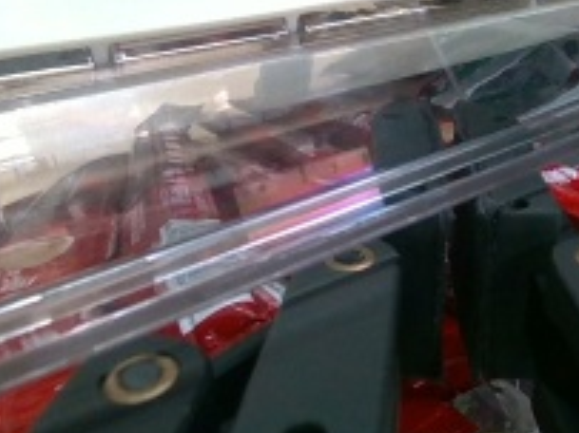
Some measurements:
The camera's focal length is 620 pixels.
the point at (551, 340) distance from viewpoint = 7.4 centimetres
the point at (178, 360) camera depth = 6.7 centimetres
range offset the point at (101, 64) behind the point at (198, 408) = 7.0 centimetres
depth at the point at (429, 229) = 8.3 centimetres
